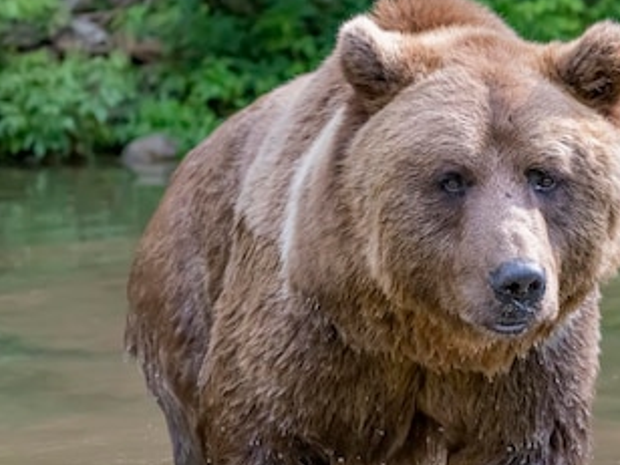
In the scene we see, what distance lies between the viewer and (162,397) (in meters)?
6.53

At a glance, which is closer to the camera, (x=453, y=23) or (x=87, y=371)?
(x=453, y=23)

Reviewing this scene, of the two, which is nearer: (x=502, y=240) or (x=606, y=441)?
(x=502, y=240)

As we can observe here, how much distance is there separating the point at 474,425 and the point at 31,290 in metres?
5.68

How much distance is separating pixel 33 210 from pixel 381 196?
8.96m

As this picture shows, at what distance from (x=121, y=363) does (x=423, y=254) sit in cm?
425

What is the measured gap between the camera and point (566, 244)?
4772mm

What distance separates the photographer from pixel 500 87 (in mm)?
4873

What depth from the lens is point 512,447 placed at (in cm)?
527

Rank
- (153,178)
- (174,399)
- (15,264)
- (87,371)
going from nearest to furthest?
(174,399), (87,371), (15,264), (153,178)

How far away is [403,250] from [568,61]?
2.29 ft

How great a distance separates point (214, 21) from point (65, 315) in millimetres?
7300

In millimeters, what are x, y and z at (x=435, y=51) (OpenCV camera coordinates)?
(341, -491, 5103)

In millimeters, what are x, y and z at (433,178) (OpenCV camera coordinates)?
(313, -138, 4761)

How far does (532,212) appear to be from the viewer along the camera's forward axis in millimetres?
4666

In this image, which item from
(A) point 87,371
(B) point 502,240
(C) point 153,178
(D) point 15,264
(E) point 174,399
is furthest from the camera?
(C) point 153,178

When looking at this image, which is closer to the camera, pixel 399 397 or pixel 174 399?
pixel 399 397

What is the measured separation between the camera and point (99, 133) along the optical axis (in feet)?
53.6

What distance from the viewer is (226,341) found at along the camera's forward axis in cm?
556

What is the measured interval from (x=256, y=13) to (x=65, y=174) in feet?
9.28

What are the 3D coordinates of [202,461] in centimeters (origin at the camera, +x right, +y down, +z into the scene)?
(-36, 77, 633)

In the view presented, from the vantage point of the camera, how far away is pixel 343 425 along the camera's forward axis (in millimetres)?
5317

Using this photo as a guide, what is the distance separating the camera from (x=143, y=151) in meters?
16.0
